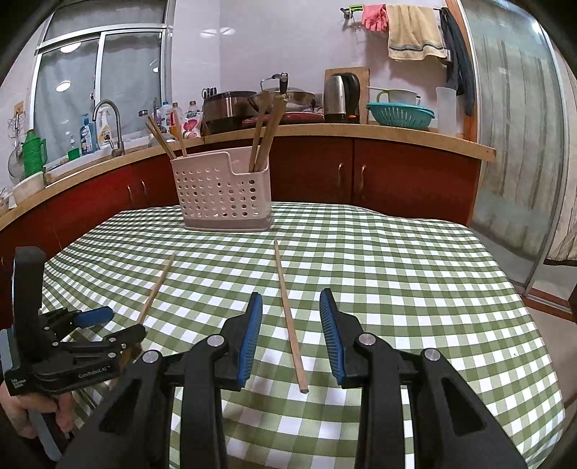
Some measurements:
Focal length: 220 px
What's the depth to the surface at [172, 271]? In inches, please. Use a full sentence.
Answer: The picture puts the surface at [172, 271] at a depth of 11.5 inches.
Distance of the surface at [198, 138] from the lens? In inches, please. Use a full sentence.
Answer: The camera sees the surface at [198, 138] at a depth of 35.5 inches.
Let me know the depth of the surface at [321, 386]. In inches, please. Use a full sentence.
Answer: The distance between the lens and the surface at [321, 386] is 5.7 inches.
